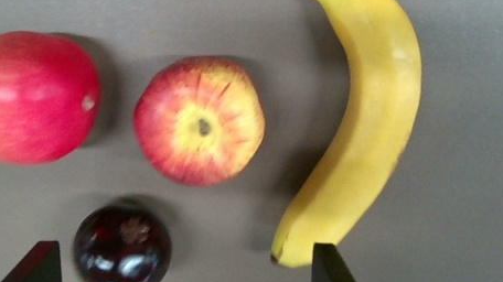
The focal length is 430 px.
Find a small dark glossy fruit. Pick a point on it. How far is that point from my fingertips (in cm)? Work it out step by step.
Where the fingertips would meet: pixel (186, 266), depth ≈ 16.4 cm
Small dark glossy fruit: pixel (122, 251), depth ≈ 24.9 cm
Ahead = object depth - fingertip depth = 24.9 - 16.4 = 8.5 cm
Right of the fingertips ≈ -4.2 cm
Down from the fingertips ≈ 2.3 cm
Total distance = √(ahead² + right² + down²) = √(8.5² + (-4.2)² + 2.3²) = 9.8 cm
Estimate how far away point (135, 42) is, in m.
0.28
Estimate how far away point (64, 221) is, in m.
0.30
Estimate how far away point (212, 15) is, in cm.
27.0
